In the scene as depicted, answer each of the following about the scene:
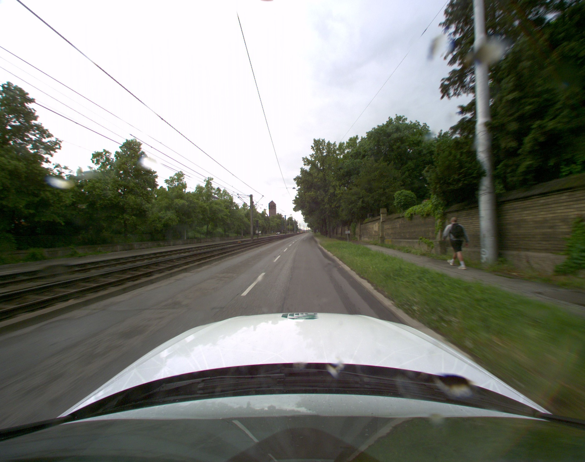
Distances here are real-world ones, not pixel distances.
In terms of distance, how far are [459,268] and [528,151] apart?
379 cm

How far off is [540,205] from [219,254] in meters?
14.9

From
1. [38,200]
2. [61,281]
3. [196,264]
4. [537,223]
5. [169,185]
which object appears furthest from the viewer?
[169,185]

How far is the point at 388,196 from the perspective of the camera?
26589 mm

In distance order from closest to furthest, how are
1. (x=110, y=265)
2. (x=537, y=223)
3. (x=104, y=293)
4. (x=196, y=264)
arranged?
(x=104, y=293)
(x=537, y=223)
(x=196, y=264)
(x=110, y=265)

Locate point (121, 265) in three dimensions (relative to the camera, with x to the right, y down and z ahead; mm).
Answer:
(-8354, 1692, 10462)

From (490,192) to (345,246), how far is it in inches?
376

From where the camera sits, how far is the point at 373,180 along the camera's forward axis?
26.1m

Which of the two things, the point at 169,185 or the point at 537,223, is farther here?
the point at 169,185

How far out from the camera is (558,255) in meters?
5.43

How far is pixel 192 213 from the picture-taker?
35992 mm

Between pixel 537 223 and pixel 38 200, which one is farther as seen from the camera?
pixel 38 200

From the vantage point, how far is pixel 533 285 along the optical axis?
499 centimetres

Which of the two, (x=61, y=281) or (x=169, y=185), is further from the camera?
(x=169, y=185)

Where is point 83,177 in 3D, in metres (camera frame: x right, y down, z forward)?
(-22.58, -5.43, 23.19)

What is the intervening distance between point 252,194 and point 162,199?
548 inches

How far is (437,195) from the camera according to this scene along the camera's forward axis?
9508mm

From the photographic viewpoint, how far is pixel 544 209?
19.0 feet

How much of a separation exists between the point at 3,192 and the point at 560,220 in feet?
94.3

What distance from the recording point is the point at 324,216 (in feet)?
144

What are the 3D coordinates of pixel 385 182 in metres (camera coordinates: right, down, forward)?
(10.90, -5.73, 26.76)

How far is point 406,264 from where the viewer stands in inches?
268

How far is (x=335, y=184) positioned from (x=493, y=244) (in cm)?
2546
